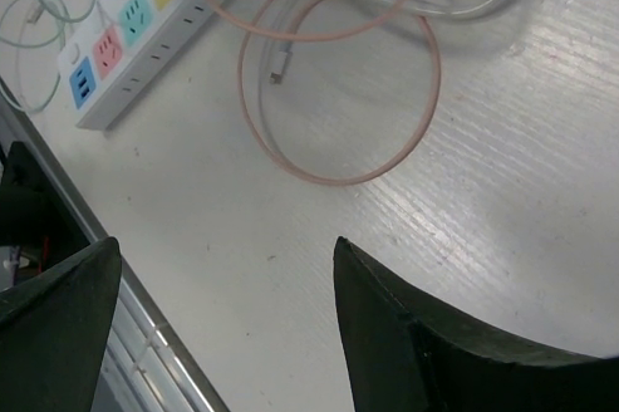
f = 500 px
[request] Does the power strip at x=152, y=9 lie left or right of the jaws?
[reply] left
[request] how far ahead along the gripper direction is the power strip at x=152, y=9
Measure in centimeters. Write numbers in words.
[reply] twenty-five centimetres
